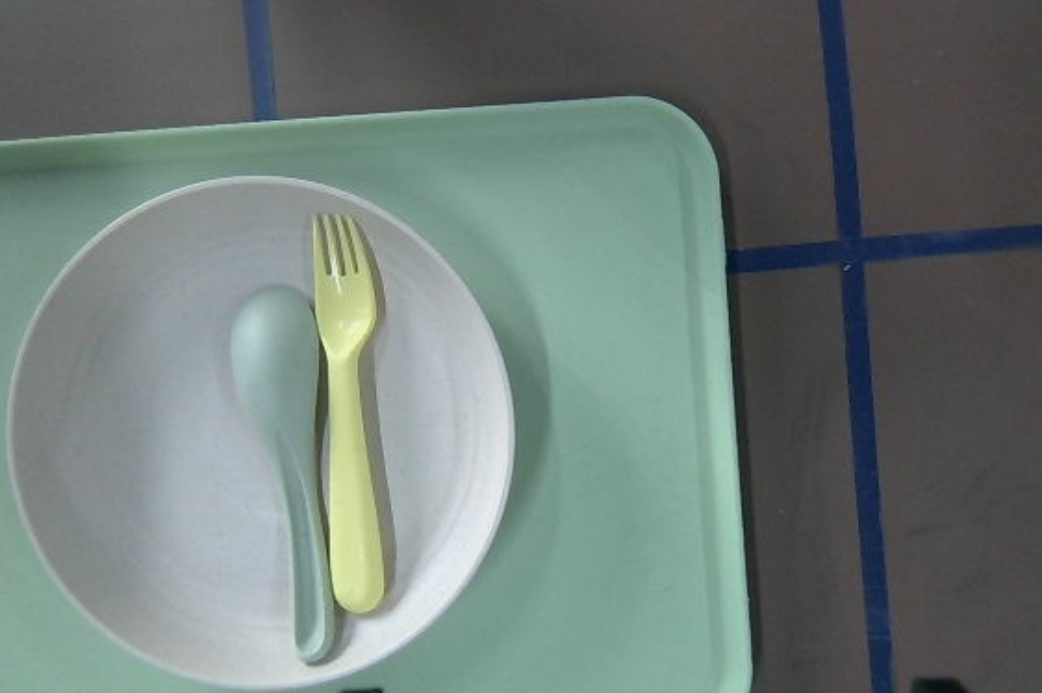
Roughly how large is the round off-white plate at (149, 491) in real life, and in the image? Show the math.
Real size ≈ 19.9 cm
Edge pixels: (260, 178), (260, 688)
Size in pixels = 688 - 178 = 510 px
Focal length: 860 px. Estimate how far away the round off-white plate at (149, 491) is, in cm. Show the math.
Distance = focal length · real size / size in pixels = 860 · 19.9 / 510 = 33.6 cm
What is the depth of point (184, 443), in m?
0.355
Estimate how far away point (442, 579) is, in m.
0.344
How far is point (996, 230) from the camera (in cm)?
35.5
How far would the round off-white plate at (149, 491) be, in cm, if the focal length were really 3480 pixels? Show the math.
Distance = focal length · real size / size in pixels = 3480 · 19.9 / 510 = 135.8 cm
